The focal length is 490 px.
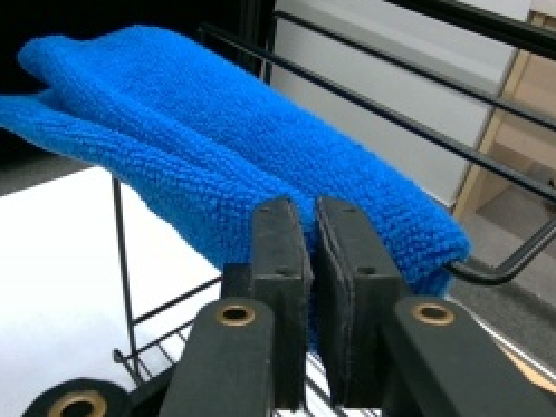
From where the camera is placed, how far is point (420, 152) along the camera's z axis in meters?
1.525

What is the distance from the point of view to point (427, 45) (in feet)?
4.549

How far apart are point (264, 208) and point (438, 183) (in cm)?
150.6

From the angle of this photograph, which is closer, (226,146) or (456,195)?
(226,146)

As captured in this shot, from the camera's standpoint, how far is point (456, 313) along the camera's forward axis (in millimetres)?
69

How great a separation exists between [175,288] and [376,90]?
1265mm

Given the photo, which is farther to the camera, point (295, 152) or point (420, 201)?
point (295, 152)

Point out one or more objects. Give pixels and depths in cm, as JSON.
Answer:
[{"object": "towel", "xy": [213, 148], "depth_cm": 13.5}]

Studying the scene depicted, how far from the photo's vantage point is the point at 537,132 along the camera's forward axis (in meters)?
1.300

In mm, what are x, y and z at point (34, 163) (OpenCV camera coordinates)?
(-819, -150, 1597)

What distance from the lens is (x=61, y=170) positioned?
158.7 centimetres

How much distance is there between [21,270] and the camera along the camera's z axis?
44.2 centimetres

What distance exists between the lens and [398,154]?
1.584 meters

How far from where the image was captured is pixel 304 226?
0.103 meters

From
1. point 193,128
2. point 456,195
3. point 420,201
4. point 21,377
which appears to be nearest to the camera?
point 420,201

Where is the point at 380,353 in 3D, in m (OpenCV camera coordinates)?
(0.016, 0.022, 0.075)

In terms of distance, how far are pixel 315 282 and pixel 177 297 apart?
13.51 inches

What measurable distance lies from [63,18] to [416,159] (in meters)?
1.136
